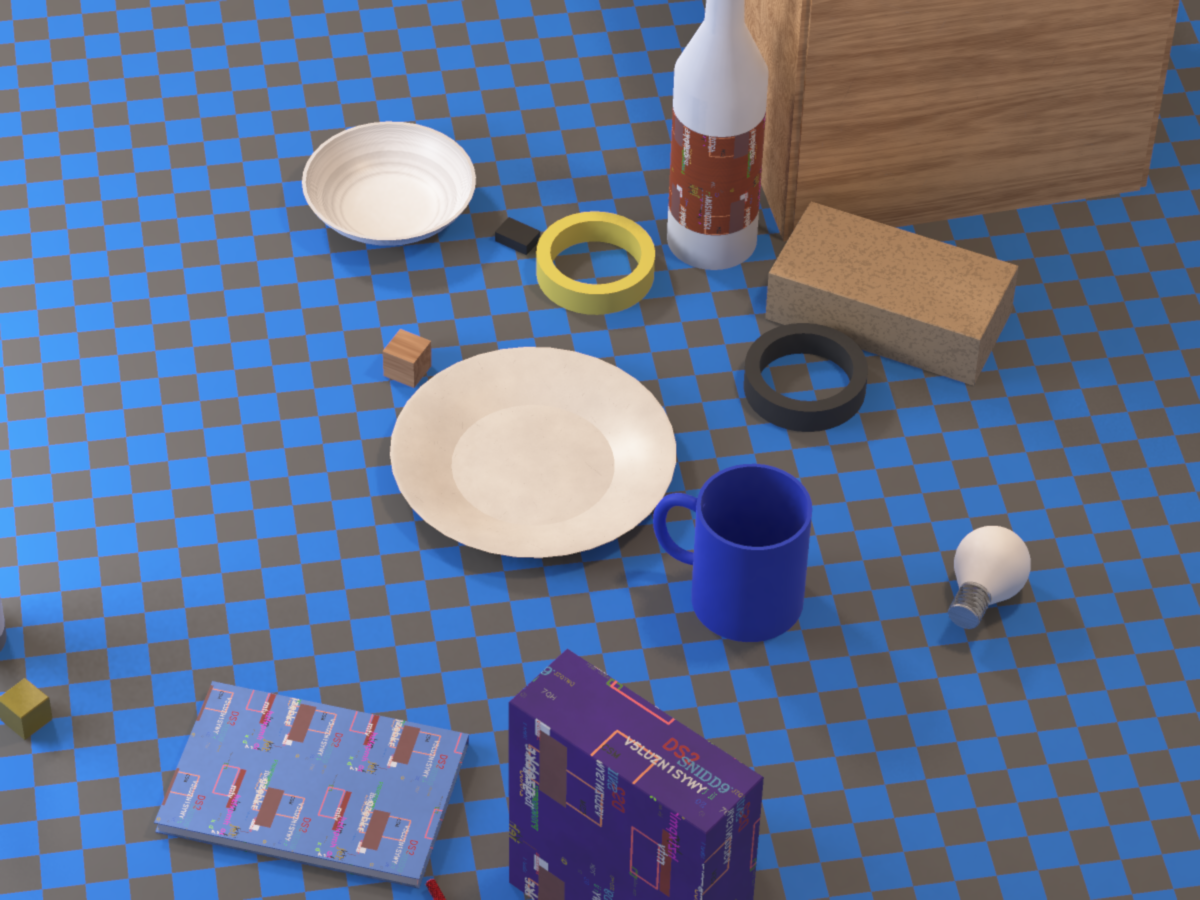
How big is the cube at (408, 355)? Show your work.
Actual size ≈ 4.0 cm
Edge pixels: (398, 381), (416, 335)
Apparent size = √((416 − 398)² + (381 − 335)²) = 49 px
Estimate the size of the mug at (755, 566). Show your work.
Actual size ≈ 13.2 cm
Edge pixels: (713, 475), (785, 630)
Apparent size = √((785 − 713)² + (630 − 475)²) = 171 px
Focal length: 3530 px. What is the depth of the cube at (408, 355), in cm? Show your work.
Depth = focal length × actual size ÷ apparent size = 3530 × 4.0 ÷ 49 = 288.2 cm
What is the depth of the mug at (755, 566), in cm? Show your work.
Depth = focal length × actual size ÷ apparent size = 3530 × 13.2 ÷ 171 = 272.5 cm
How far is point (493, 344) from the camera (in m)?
2.891
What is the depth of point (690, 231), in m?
2.930
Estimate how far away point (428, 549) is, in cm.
273.9
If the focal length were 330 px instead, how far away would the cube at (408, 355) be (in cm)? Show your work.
Depth = focal length × actual size ÷ apparent size = 330 × 4.0 ÷ 49 = 26.9 cm
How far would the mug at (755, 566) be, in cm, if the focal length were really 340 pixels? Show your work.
Depth = focal length × actual size ÷ apparent size = 340 × 13.2 ÷ 171 = 26.2 cm
